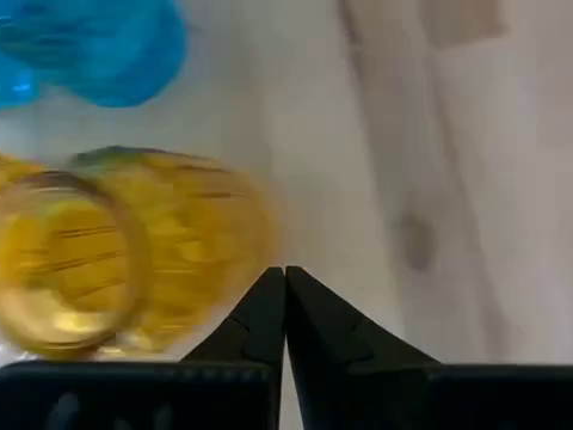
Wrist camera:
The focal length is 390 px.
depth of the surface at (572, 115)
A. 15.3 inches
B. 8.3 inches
B
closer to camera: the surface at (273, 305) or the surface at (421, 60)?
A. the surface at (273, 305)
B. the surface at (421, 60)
A
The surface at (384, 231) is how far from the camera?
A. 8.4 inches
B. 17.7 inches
A
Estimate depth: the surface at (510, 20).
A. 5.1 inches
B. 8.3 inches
B
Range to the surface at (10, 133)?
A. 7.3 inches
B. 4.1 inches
A
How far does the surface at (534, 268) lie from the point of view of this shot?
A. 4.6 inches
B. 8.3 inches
B
